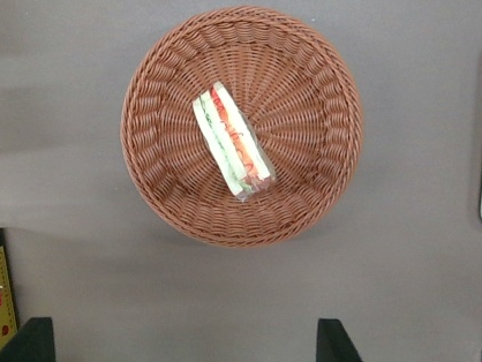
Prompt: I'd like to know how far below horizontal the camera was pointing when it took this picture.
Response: Approx. 77°.

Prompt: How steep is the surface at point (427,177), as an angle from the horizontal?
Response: Approx. 0°.

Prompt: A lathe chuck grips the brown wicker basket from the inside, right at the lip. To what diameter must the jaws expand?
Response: Approx. 27 cm.

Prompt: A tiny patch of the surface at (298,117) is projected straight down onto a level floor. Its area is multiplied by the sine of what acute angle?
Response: Approx. 89°.

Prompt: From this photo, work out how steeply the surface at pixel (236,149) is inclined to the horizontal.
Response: Approx. 37°.

